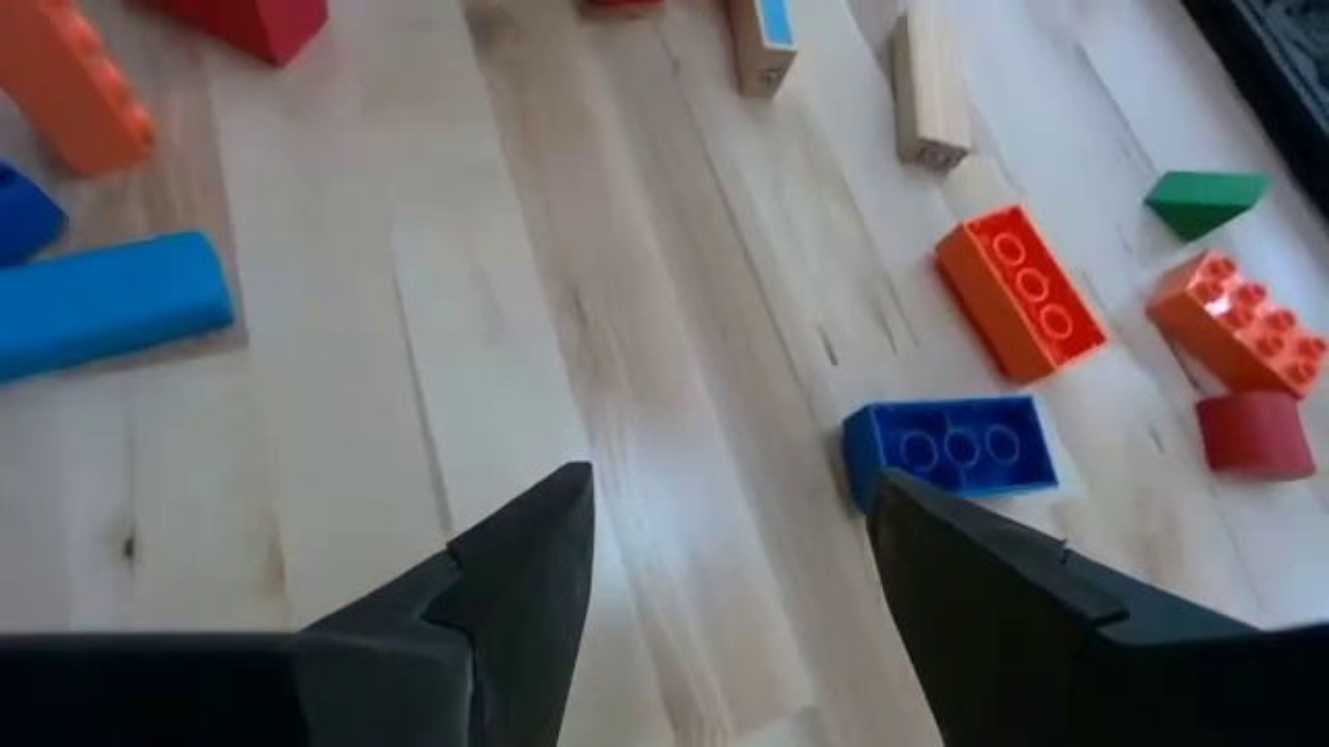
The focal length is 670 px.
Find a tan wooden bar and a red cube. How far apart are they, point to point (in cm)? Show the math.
Tan wooden bar: at (929, 94), depth ≈ 28.1 cm
Red cube: at (1257, 434), depth ≈ 25.7 cm
Offset in the image plane ≈ 18.4 cm
Depth offset = 28.1 - 25.7 = 2.4 cm
Total distance = √(offset in the image plane² + depth offset²) = √(18.4² + 2.4²) = 18.6 cm
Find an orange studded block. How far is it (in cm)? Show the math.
Position in the image: (1018, 293)
Edge pixels: (969, 220), (1061, 366)
Apparent size = √((1061 - 969)² + (366 - 220)²) = 173 px
Real size ≈ 6.3 cm
Distance from the camera = focal length · real size / apparent size = 670 · 6.3 / 173 = 24.4 cm
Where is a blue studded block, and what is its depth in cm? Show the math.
Position in the image: (954, 445)
Edge pixels: (844, 461), (1044, 436)
Apparent size = √((1044 - 844)² + (461 - 436)²) = 202 px
Real size ≈ 6.8 cm
Distance from the camera = focal length · real size / apparent size = 670 · 6.8 / 202 = 22.6 cm
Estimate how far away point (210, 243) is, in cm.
19.2
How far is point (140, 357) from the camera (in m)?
0.185
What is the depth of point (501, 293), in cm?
21.8
